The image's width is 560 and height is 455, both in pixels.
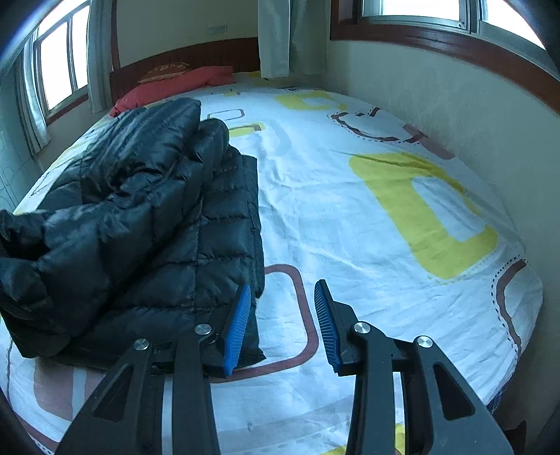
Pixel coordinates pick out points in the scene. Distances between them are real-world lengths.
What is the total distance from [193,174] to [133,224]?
0.076 metres

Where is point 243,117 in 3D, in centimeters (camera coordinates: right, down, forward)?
(-11.1, -32.8, 52.6)

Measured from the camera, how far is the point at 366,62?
58.9 cm

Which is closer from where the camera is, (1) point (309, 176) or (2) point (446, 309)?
(2) point (446, 309)

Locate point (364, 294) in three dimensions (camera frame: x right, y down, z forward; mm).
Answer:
(73, 53, 181)

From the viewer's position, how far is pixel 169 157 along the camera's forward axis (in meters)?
0.168

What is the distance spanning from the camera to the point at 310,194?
27.8cm

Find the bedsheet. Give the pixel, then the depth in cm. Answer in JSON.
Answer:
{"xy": [368, 217], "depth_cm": 24.9}

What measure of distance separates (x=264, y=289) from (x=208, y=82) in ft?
4.624

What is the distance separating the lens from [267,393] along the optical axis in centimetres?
12.4

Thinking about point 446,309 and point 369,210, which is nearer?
point 446,309

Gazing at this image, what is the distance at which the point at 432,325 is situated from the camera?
0.498 feet

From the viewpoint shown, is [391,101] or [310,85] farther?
[310,85]

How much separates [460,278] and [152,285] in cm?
30.8

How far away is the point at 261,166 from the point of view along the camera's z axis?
1.065 feet

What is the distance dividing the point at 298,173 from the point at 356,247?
0.151 m

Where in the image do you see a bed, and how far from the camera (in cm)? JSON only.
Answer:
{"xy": [350, 217], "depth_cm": 24.8}

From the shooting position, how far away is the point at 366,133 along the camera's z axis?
44.4cm

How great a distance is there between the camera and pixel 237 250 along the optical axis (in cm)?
16.7
